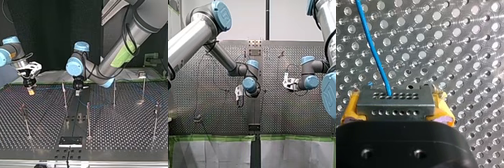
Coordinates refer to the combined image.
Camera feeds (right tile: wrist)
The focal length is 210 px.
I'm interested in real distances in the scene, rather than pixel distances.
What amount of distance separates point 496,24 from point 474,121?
0.384ft

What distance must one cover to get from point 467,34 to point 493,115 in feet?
0.342

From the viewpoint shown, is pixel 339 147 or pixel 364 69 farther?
pixel 364 69

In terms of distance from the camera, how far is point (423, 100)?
120 mm

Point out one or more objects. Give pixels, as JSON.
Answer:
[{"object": "blue cable", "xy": [374, 52]}]

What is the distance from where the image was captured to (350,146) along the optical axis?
0.238ft

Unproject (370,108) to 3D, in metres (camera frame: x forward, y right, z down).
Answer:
(0.114, -0.027, 0.013)

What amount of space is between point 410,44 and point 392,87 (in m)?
0.059

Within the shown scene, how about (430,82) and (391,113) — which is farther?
(430,82)

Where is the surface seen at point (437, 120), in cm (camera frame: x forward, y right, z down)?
(12.0, 1.0, 2.1)

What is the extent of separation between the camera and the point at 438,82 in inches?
10.16

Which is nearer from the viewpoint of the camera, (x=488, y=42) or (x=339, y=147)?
(x=339, y=147)

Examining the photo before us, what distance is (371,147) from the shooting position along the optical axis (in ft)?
0.239

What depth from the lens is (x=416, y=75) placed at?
25.7 cm

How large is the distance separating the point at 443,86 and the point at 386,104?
0.154 meters

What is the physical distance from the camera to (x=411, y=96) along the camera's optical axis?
12.2 cm

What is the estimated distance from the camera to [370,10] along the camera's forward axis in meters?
0.235

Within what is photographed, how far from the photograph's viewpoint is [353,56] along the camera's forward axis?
0.253 m
